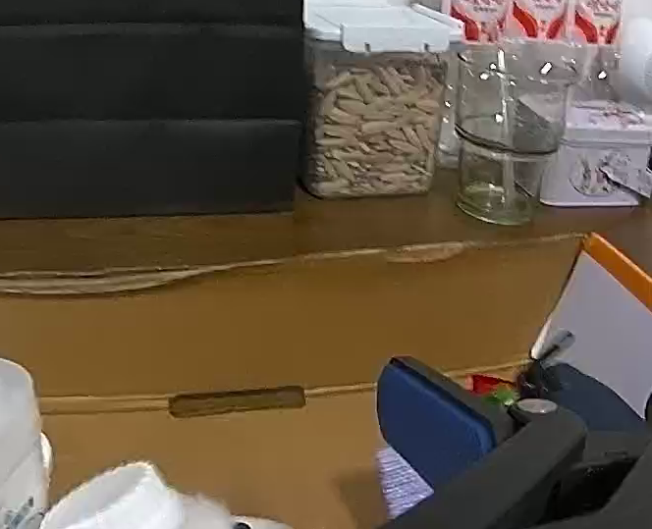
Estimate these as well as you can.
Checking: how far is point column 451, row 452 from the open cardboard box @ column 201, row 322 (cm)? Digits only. 18.6
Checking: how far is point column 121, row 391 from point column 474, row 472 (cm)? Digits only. 23.7
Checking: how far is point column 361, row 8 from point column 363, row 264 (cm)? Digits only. 29.9
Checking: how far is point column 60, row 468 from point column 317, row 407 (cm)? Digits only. 11.2
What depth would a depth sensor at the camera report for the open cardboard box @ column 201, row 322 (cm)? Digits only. 29.2
